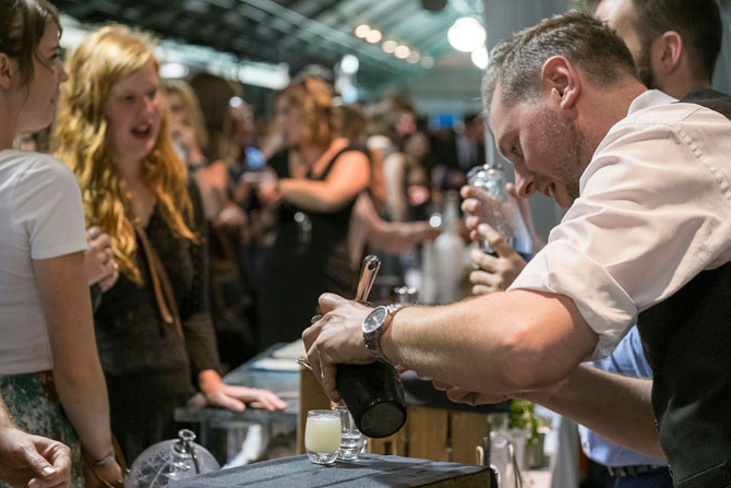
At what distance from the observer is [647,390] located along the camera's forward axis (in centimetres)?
180

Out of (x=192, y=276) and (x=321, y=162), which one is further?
(x=321, y=162)

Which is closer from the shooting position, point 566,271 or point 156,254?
point 566,271

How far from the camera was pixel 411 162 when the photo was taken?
9224 mm

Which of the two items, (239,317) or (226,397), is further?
(239,317)

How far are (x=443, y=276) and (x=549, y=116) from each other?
3.55 metres

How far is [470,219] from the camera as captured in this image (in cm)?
227

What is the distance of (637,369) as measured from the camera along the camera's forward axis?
2142 millimetres

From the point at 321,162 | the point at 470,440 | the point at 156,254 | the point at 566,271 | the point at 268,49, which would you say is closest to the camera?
the point at 566,271

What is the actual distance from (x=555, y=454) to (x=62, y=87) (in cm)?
180

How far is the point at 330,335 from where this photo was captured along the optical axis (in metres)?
1.46

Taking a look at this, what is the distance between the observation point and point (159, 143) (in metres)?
2.75

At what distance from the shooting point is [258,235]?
6227 mm

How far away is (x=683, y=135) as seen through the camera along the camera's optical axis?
130cm

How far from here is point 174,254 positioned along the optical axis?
2.70 m

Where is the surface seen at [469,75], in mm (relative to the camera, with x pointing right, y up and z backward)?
(3689, 5948, -33227)

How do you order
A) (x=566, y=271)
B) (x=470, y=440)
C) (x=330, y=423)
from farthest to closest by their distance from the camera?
(x=470, y=440), (x=330, y=423), (x=566, y=271)

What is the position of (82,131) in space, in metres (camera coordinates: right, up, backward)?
(-0.78, 0.31, -2.61)

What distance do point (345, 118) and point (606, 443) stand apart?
437cm

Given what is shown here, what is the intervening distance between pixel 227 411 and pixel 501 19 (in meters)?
1.53

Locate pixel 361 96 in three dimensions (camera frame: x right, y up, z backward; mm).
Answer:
(-122, 4710, -30060)

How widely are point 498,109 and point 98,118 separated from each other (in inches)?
53.3

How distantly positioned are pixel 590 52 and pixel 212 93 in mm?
3777
